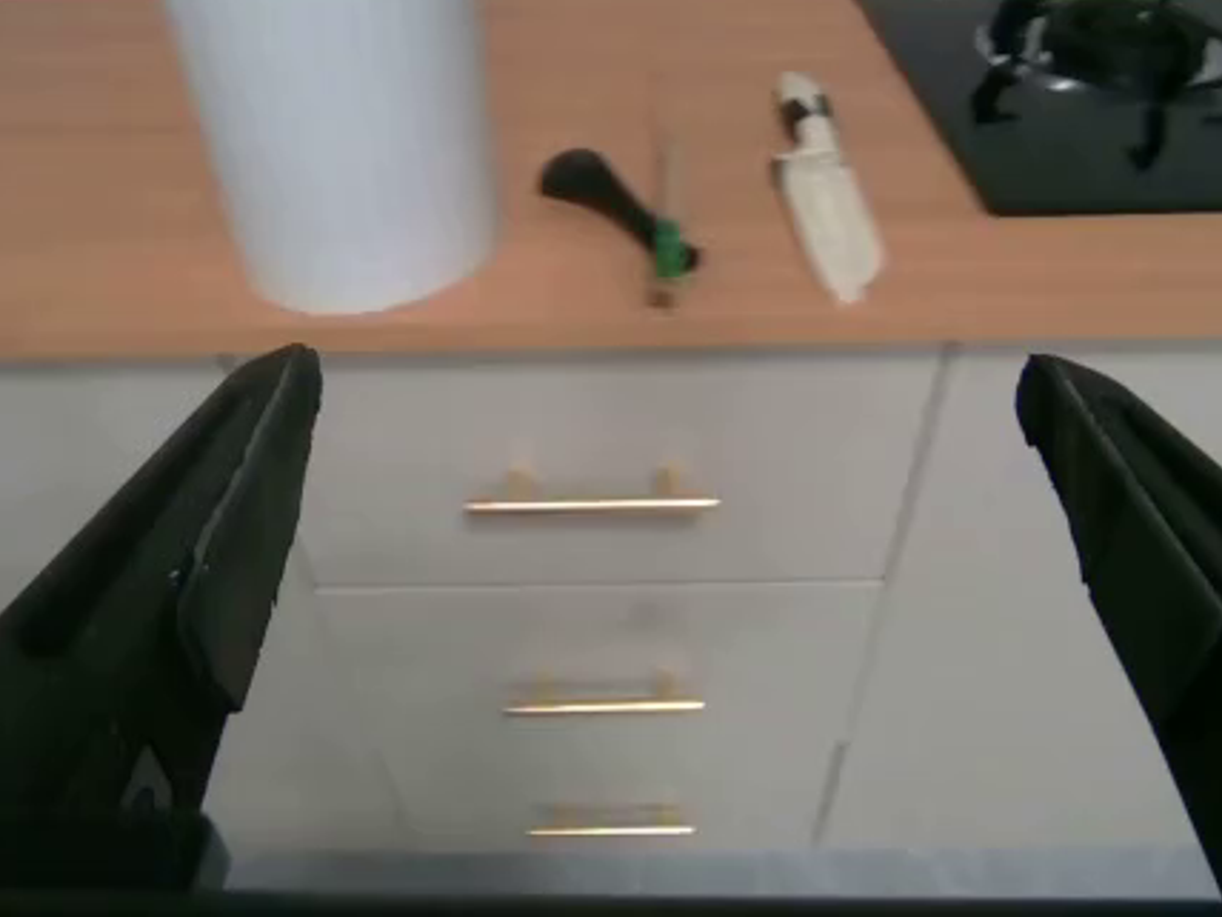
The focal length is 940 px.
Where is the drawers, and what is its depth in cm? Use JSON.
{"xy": [589, 501], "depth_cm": 54.0}
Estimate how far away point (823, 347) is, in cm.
48.0
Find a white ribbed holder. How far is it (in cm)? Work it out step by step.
Position in the image: (318, 89)
Endpoints: (199, 108), (482, 70)
Size in pixels = √((482 − 199)² + (108 − 70)²) = 286 px
Real size ≈ 12.8 cm
Depth = focal length × real size / size in pixels = 940 × 12.8 / 286 = 42.1 cm
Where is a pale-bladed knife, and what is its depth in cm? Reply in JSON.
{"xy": [826, 175], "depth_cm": 53.6}
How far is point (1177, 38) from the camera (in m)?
0.659
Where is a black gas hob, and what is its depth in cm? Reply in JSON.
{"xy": [1209, 64], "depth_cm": 64.9}
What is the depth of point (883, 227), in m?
0.516
